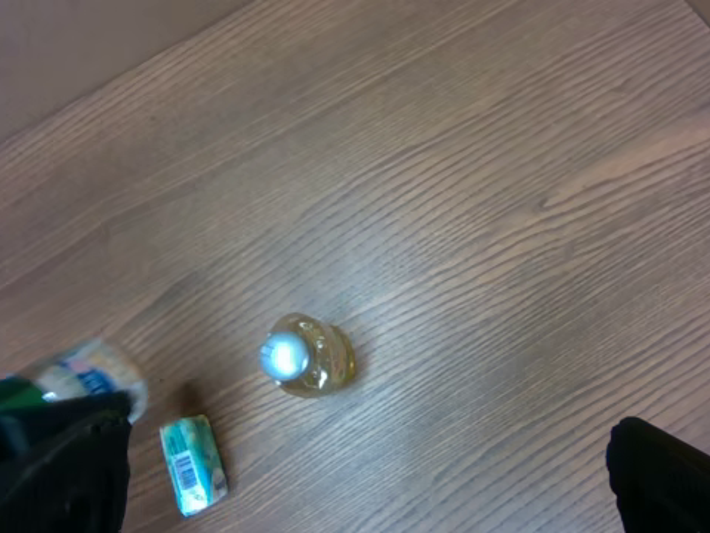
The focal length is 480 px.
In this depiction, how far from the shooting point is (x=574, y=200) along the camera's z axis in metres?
0.459

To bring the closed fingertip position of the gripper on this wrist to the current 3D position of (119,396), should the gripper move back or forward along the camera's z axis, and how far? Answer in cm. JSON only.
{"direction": "forward", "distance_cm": 20.8}

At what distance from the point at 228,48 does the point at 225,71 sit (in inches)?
1.17

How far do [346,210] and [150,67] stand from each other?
289 millimetres

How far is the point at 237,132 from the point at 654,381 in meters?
0.479

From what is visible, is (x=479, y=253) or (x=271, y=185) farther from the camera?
(x=271, y=185)

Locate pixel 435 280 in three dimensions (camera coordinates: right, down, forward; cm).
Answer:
(7.8, 1.4, 46.1)

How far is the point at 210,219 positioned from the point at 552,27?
0.417 meters

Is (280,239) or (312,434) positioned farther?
(280,239)

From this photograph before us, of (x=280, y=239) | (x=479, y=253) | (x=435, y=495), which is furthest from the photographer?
(x=280, y=239)

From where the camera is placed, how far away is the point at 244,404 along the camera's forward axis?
18.24 inches

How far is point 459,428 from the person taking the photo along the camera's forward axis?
1.417 ft

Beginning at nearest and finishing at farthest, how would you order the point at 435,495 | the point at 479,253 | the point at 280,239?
the point at 435,495, the point at 479,253, the point at 280,239

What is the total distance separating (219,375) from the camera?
1.550 ft

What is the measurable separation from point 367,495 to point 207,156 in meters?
0.376

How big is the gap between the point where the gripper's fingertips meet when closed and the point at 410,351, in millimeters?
363

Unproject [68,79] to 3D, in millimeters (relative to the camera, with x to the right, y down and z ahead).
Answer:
(-308, -202, 529)

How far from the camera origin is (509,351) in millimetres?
439

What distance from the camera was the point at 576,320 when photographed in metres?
0.436

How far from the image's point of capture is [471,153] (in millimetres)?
483

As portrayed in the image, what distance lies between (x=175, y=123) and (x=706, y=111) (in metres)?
0.555

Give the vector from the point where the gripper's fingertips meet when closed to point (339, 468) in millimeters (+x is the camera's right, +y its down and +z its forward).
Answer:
(-19, 150, 344)

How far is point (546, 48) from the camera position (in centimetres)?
49.7

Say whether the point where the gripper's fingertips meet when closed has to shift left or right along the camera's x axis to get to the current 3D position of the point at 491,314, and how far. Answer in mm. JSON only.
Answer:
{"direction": "right", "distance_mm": 125}

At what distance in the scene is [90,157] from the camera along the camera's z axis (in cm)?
54.0

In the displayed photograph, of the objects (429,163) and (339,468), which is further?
(429,163)

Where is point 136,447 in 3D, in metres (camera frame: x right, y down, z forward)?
(-0.208, 0.174, 0.469)
